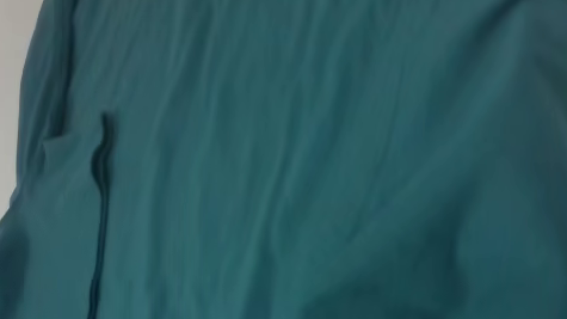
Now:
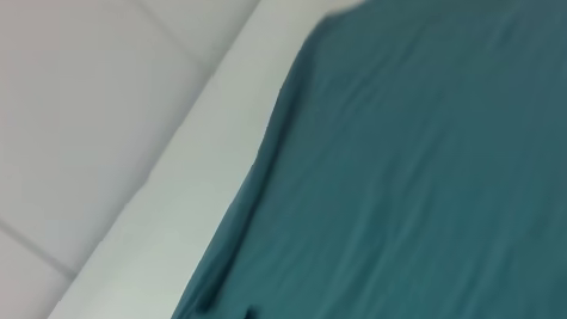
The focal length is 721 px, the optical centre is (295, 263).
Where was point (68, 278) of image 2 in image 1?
out of view
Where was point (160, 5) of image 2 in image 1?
out of view
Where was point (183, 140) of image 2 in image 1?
out of view
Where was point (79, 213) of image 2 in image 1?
out of view
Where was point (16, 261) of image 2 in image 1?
out of view
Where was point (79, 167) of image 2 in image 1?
out of view
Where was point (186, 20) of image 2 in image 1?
out of view
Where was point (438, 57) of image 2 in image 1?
out of view
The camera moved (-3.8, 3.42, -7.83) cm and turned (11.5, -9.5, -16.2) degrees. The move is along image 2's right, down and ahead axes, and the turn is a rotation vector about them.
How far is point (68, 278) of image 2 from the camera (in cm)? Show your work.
Match in image 1: out of view, so can't triangulate
Depth ~ 99.5 cm
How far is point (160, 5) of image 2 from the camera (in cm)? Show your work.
Match in image 1: out of view, so can't triangulate
Depth ~ 110.1 cm
